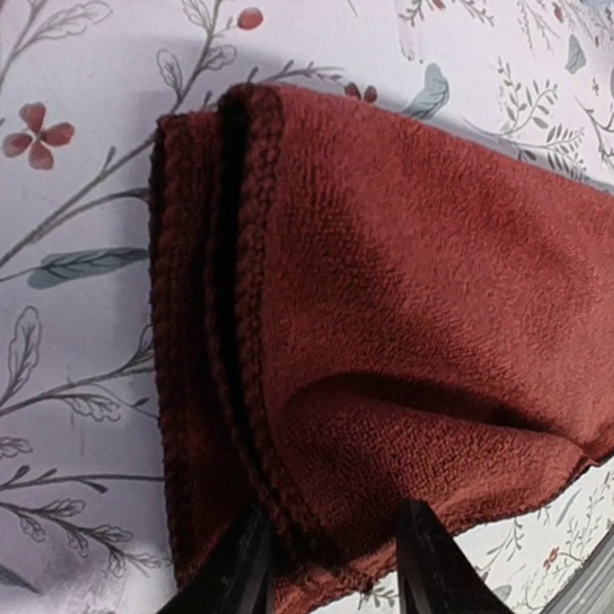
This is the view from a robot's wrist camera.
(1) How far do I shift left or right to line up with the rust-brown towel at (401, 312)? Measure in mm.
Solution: Right by 16 millimetres.
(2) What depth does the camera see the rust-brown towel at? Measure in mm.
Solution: 108 millimetres.
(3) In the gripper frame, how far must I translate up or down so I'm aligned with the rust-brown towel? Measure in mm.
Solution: Up by 36 millimetres.
